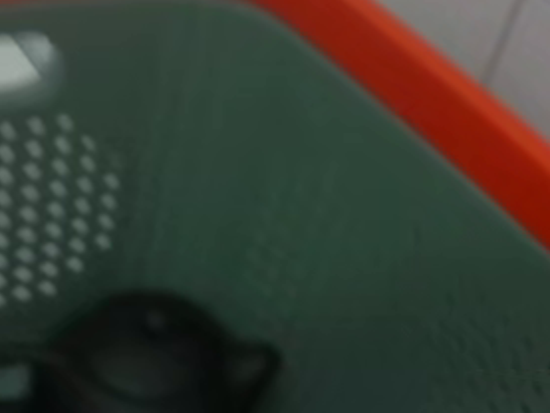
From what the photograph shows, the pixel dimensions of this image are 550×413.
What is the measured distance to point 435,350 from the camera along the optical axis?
1.238 ft

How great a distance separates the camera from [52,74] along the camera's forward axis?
0.39 metres

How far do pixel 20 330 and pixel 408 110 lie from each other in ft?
0.60

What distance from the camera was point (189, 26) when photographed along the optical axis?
39.6cm

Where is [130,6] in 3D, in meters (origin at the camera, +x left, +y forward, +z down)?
(0.046, 0.384, -0.063)

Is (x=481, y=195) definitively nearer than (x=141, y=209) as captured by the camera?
Yes

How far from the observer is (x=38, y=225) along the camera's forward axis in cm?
42.7

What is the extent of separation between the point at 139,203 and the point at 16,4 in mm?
102

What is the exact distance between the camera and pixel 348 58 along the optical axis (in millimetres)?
373

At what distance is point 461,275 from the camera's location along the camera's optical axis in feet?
1.17

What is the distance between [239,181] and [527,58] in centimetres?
10.7

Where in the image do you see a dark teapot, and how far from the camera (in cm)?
(124, 380), 41.5 cm

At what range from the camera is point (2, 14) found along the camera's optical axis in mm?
362

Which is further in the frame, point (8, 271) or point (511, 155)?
point (8, 271)

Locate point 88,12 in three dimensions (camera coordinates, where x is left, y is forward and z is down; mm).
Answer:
(58, 378, -60)

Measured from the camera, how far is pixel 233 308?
1.495ft

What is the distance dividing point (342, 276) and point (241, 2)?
9.7cm

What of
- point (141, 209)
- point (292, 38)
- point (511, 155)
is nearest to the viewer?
point (511, 155)
